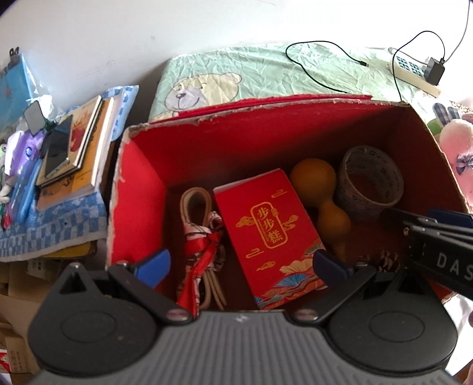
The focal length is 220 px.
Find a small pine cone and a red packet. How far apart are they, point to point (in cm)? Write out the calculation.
Small pine cone: at (384, 261), depth: about 18.4 cm
Red packet: at (270, 230), depth: about 21.0 cm
Offset across the image: about 12.1 cm
Depth offset = 21.0 - 18.4 = 2.6 cm
Distance = sqrt(offset across the image^2 + depth offset^2) = sqrt(12.1^2 + 2.6^2) = 12.4 cm
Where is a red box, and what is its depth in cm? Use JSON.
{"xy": [142, 189], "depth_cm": 19.2}
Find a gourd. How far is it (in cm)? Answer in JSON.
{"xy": [322, 192], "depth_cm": 22.9}
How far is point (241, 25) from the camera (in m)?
0.428
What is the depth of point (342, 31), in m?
0.438
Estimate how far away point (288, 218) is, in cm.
21.4
